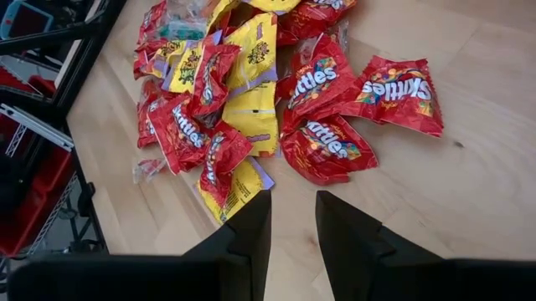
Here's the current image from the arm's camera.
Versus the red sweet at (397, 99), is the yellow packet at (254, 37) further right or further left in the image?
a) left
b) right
a) left

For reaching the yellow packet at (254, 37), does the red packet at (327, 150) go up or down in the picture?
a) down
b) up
b) up

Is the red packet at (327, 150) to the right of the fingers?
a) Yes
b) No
a) Yes

